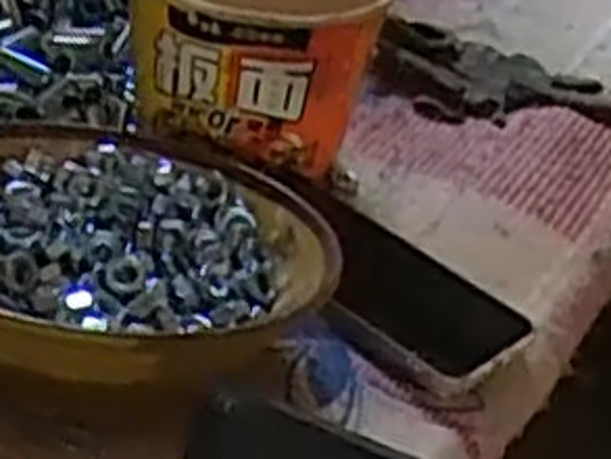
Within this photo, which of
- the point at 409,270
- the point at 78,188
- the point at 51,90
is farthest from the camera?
the point at 51,90

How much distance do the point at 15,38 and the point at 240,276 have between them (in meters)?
0.286

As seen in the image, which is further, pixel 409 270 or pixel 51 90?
pixel 51 90

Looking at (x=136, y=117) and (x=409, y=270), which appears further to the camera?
(x=136, y=117)

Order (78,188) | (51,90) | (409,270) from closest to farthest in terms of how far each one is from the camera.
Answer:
1. (78,188)
2. (409,270)
3. (51,90)

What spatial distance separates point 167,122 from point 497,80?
250 millimetres

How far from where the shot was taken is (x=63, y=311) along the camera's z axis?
1.594 feet

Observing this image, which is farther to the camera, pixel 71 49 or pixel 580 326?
pixel 71 49

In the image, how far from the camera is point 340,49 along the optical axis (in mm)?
610

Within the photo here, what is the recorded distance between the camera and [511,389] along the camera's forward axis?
22.66 inches

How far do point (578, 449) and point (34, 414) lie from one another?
2.782 ft

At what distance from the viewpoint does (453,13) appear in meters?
0.917

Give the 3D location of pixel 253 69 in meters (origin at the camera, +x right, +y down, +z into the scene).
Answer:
(-0.025, -0.078, 0.620)

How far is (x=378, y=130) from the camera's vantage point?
2.443ft

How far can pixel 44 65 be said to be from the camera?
2.345ft

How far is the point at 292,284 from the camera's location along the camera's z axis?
0.520 meters

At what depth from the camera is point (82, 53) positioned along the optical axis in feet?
2.440

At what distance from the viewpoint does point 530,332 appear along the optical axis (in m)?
0.581

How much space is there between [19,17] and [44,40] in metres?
0.025

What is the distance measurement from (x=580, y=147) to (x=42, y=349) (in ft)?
1.452

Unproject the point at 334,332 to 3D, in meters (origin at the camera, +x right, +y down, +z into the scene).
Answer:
(0.013, 0.045, 0.555)

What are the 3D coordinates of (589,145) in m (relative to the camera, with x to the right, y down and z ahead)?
(0.172, -0.051, 0.781)

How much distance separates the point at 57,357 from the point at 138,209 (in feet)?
0.427
